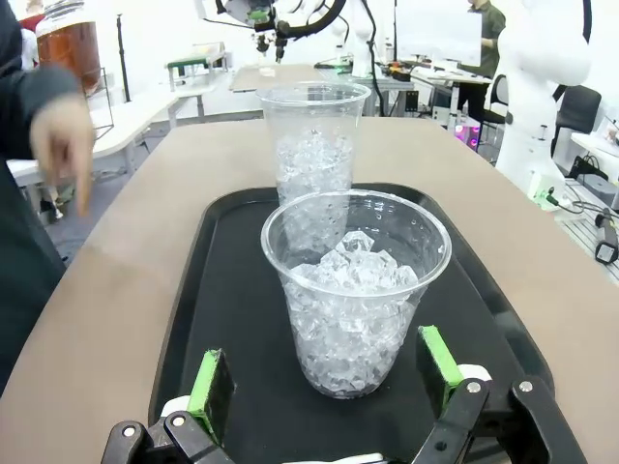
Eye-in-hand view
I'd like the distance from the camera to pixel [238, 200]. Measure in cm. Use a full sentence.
Pixel [238, 200] is at a depth of 40.8 cm.
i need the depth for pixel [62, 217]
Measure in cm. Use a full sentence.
The camera sees pixel [62, 217] at a depth of 223.6 cm.
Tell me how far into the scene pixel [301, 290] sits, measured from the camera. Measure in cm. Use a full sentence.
The camera sees pixel [301, 290] at a depth of 15.4 cm.
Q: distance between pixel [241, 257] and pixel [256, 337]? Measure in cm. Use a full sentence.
The distance separating pixel [241, 257] and pixel [256, 337] is roughly 10.0 cm.
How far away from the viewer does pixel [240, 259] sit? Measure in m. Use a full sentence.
Pixel [240, 259] appears at a camera distance of 0.326 m.
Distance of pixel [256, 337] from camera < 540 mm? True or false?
True
